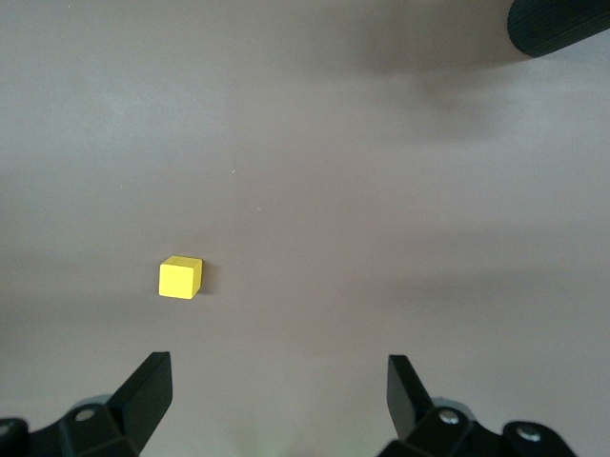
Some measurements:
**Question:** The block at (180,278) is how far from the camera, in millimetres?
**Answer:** 537 mm.

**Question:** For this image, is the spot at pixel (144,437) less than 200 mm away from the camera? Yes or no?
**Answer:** Yes.

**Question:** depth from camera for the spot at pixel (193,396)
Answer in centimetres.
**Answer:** 63.0 cm.

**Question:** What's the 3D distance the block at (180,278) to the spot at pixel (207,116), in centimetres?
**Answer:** 24.1 cm.

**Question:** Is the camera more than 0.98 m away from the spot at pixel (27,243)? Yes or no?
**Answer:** No.

